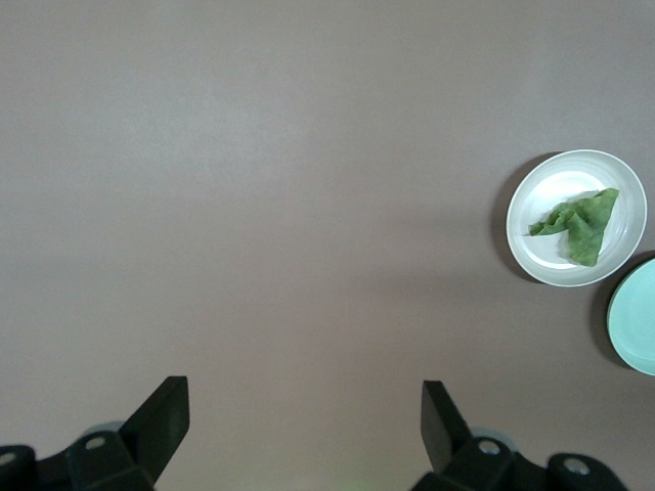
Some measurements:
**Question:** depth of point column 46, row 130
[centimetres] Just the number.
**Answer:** 57.7

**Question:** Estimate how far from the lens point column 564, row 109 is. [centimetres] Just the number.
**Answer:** 55.8

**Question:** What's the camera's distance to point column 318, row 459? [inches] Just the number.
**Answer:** 26.4

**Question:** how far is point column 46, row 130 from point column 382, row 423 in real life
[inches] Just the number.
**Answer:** 27.1

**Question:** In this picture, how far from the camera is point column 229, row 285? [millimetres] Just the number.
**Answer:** 617

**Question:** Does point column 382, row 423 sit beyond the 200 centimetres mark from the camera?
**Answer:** no

